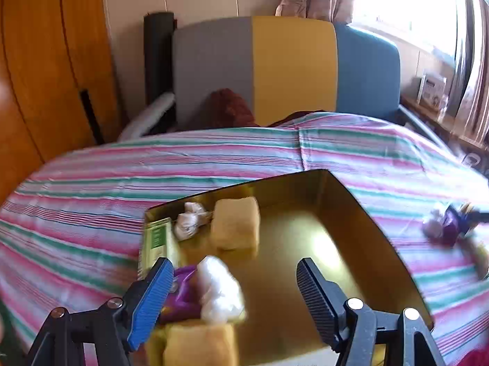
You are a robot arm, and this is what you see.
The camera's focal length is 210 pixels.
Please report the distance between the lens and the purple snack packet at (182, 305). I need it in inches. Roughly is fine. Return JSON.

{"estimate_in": 8}

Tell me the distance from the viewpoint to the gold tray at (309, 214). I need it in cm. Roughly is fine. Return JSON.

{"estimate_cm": 31}

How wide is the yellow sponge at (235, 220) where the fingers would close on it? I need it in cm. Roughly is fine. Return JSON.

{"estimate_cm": 6}

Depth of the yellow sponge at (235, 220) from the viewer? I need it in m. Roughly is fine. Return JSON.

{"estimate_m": 0.25}

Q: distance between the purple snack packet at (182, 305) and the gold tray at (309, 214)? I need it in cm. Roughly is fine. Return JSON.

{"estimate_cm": 22}

